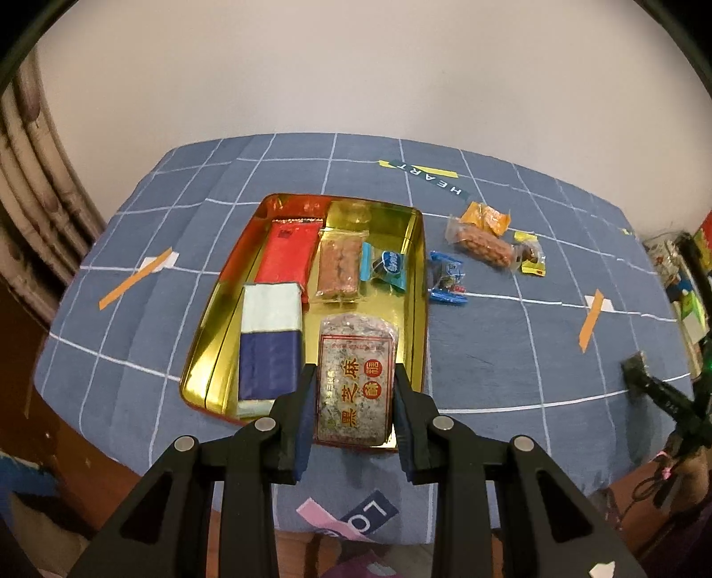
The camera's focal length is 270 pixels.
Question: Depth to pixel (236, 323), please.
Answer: From where the picture was taken, pixel (236, 323) is about 9.8 inches away.

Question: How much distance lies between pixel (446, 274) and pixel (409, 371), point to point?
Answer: The straight-line distance between pixel (446, 274) and pixel (409, 371) is 4.2 inches.

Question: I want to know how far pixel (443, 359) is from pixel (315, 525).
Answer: Going straight from pixel (443, 359) to pixel (315, 525) covers 7.3 inches.

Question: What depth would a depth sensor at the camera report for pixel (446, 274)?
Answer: From where the picture was taken, pixel (446, 274) is about 10.6 inches away.

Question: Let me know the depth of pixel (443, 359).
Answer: In camera coordinates, pixel (443, 359) has a depth of 9.5 inches.

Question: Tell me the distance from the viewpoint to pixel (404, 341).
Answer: Pixel (404, 341) has a depth from the camera of 9.8 inches.

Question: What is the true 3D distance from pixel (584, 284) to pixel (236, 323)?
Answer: The 3D distance between pixel (584, 284) and pixel (236, 323) comes to 18.3 inches.

